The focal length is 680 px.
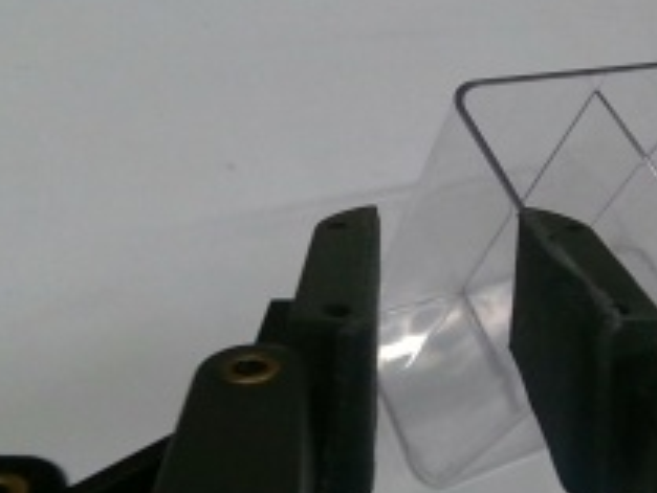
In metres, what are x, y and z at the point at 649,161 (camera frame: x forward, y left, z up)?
(0.193, -0.095, 0.025)

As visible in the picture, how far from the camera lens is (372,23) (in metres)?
0.306

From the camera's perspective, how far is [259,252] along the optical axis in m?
0.229

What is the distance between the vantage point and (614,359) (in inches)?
3.03

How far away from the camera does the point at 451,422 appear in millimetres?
172

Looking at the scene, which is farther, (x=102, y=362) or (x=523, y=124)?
(x=102, y=362)

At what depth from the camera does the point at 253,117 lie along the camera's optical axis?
0.860 ft

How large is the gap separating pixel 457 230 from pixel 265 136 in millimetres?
128

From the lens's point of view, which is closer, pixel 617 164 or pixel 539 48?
pixel 617 164

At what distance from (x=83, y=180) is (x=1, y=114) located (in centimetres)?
3.9

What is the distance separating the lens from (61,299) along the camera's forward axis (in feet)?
0.682

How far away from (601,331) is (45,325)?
16.9cm

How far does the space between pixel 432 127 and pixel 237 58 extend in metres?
0.082

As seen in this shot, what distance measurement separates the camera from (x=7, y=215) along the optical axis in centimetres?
22.1

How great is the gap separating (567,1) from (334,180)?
187 millimetres

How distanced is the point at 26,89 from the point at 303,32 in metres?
0.110

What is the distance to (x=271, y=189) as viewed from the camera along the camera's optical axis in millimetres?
244

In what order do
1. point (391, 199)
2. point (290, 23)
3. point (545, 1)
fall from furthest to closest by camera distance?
point (545, 1), point (290, 23), point (391, 199)

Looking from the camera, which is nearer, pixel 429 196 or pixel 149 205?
pixel 429 196

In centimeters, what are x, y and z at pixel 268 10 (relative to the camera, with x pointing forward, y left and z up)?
(29.8, 2.5, 10.1)

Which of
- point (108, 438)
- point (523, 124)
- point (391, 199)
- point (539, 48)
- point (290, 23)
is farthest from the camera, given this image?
point (539, 48)

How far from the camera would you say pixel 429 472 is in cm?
19.3

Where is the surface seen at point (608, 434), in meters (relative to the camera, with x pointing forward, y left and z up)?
(0.079, -0.034, -0.023)
